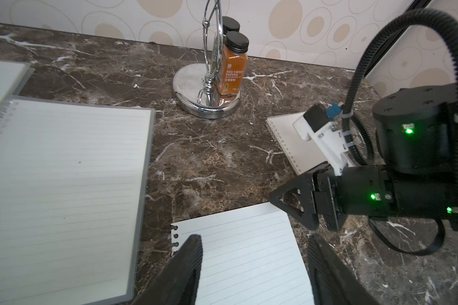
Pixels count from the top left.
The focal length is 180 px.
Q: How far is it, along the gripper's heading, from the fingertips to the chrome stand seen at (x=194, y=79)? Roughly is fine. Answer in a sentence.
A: In the pointing direction, the distance still to close between the jaws and the chrome stand seen at (x=194, y=79) is 0.34 metres.
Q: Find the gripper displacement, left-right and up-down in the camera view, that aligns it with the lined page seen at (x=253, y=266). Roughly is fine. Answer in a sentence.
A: Relative to where the gripper currently aims, the lined page seen at (x=253, y=266) lies 0.00 metres to the left and 0.17 metres down.
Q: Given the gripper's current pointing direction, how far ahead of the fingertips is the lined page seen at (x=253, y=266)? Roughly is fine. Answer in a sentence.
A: Only counting the approach direction, the lined page seen at (x=253, y=266) is forward of the fingertip plane by 0.09 metres.
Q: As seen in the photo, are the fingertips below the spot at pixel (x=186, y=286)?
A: No.
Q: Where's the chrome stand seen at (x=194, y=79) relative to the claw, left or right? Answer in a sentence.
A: Aligning the TCP with the chrome stand seen at (x=194, y=79) requires a shift to the left.
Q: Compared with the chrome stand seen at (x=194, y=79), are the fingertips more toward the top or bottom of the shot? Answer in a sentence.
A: The fingertips are nearer the bottom of the shot than the chrome stand seen at (x=194, y=79).
